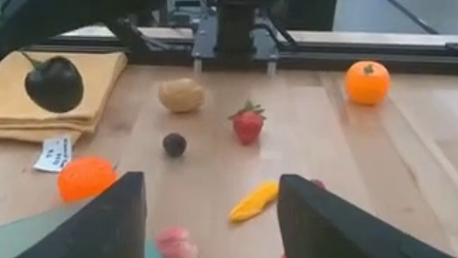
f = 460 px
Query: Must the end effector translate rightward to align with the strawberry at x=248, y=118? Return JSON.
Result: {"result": true}
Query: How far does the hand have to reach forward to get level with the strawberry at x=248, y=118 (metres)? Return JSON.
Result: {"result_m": 0.366}
